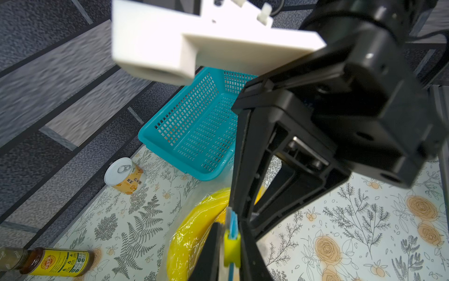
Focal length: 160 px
Tell me how far the end effector's fingertips are from the blue zip strip located at (233, 223). Answer in mm.
Approximately 15 millimetres
